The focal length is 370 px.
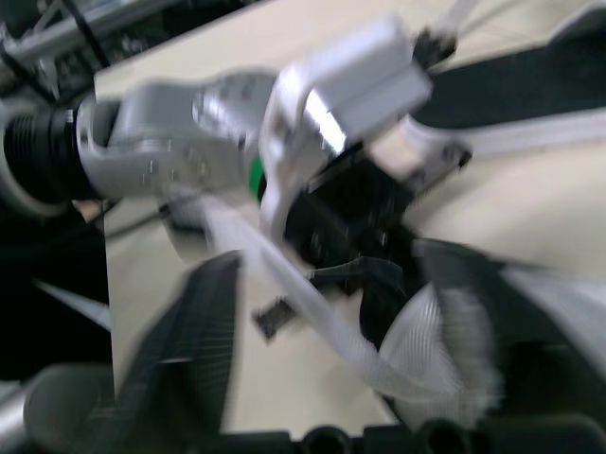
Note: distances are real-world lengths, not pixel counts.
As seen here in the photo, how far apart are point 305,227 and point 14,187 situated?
6.49 inches

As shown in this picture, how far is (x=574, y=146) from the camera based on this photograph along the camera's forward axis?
220 mm

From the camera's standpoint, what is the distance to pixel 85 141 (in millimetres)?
184

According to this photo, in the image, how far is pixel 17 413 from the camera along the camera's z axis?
0.296 metres

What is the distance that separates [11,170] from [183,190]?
0.091m

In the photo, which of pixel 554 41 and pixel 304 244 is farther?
pixel 554 41

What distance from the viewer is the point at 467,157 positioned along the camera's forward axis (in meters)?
0.168

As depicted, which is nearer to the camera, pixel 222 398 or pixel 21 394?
pixel 222 398

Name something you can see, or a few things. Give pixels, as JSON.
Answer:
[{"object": "loose white strap", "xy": [318, 325]}]

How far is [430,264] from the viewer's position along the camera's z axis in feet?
0.317

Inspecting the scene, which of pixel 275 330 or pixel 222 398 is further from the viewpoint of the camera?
pixel 275 330

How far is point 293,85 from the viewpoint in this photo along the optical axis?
0.328 feet

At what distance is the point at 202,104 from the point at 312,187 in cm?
8.6

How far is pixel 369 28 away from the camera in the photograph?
10.5 cm

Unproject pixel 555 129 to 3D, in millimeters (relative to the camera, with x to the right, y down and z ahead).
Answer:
(146, -58, 214)

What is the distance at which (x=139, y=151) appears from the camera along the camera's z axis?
0.601 ft

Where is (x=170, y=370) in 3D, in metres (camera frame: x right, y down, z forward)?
(-0.024, 0.025, 0.064)

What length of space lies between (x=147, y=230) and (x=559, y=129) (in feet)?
0.914
